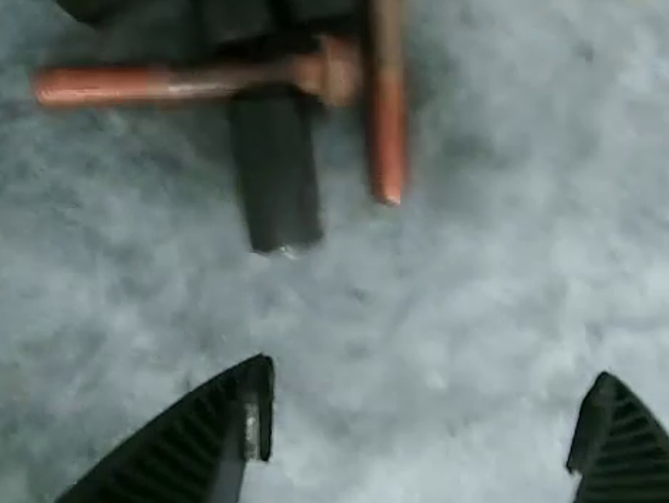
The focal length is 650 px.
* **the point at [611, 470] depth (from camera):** 97 mm
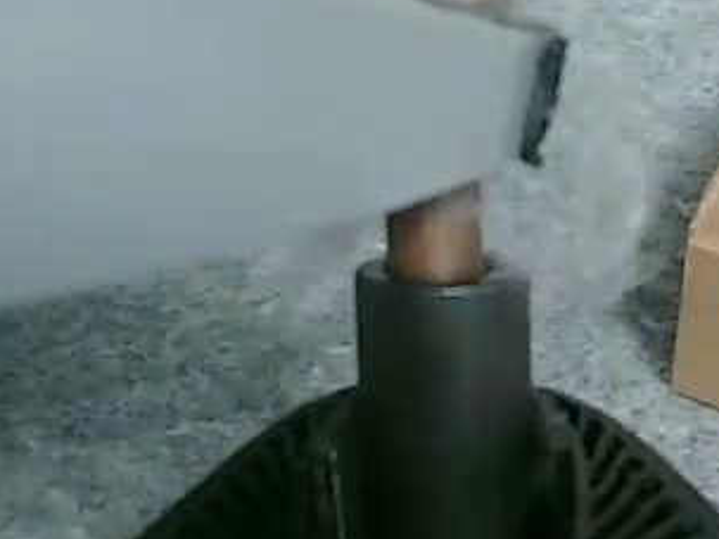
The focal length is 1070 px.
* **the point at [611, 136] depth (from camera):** 335 mm
